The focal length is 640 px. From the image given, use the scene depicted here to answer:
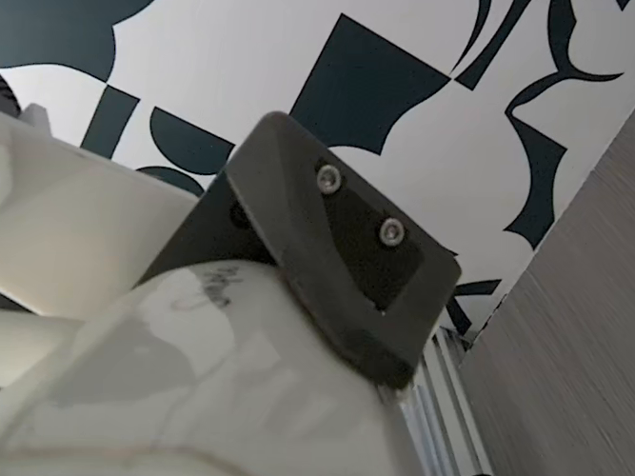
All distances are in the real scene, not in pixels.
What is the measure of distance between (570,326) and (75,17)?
0.509 meters

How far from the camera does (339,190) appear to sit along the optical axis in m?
0.169

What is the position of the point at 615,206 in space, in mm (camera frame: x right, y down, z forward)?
(269, -27, 554)

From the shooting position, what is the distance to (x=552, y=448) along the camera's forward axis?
0.542 m

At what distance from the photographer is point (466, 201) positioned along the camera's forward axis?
2.192 ft

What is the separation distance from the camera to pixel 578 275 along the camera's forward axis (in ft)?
1.873

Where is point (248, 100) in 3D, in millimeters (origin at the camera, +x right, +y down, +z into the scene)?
(-64, -125, 612)

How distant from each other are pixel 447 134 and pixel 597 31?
0.571 feet

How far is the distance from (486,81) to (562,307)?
21.3 centimetres

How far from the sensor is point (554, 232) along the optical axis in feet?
2.030

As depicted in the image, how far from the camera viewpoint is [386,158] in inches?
25.33

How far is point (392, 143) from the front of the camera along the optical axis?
0.635 metres

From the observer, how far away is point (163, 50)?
58.8 centimetres

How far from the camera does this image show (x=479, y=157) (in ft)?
2.122

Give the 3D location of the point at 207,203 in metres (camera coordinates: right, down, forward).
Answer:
(-0.029, -0.010, 0.177)

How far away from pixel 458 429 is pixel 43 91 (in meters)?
0.497
